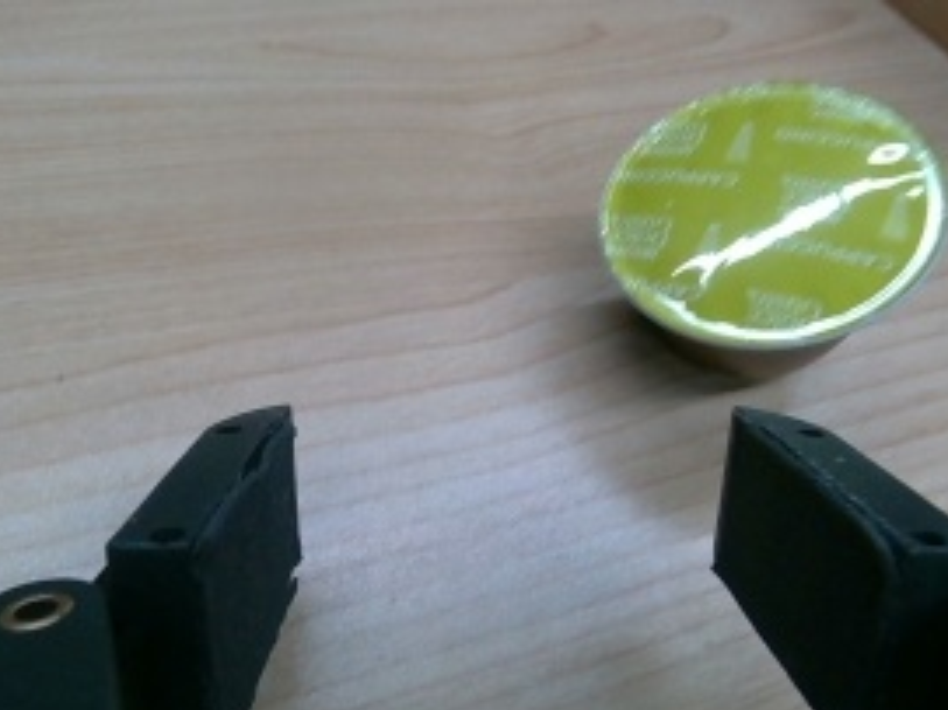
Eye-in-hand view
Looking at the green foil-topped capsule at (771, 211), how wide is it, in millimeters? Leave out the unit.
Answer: 52
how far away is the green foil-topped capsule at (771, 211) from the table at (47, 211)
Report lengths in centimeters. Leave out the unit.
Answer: 13.9
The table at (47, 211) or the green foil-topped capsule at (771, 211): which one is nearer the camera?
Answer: green foil-topped capsule
